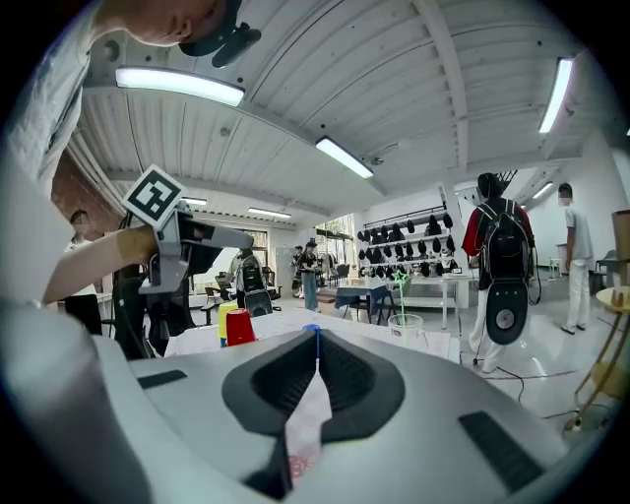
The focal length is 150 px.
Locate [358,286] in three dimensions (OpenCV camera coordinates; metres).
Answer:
(0.648, 0.480, 2.309)

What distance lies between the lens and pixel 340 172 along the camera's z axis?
2748 millimetres

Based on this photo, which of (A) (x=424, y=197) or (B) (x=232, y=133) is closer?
(B) (x=232, y=133)

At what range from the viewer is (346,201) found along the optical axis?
410.3 centimetres

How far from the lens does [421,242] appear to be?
94.86 inches

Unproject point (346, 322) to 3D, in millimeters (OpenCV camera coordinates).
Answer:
(121, 276, 592)

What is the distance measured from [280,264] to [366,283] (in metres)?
3.354

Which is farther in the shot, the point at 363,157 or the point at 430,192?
the point at 430,192

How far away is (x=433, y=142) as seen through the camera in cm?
170.7

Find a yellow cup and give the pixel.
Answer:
[224,313]

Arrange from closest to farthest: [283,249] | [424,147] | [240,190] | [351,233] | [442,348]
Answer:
[442,348] < [424,147] < [240,190] < [283,249] < [351,233]

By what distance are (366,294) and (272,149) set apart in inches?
105.83

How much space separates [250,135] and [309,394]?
101.67 inches

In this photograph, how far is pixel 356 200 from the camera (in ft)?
13.281

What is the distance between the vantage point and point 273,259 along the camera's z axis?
486.0 cm

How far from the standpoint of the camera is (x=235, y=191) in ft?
9.394

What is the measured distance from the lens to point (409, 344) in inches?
10.68

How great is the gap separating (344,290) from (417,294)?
6.373 ft

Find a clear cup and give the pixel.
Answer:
(405, 332)
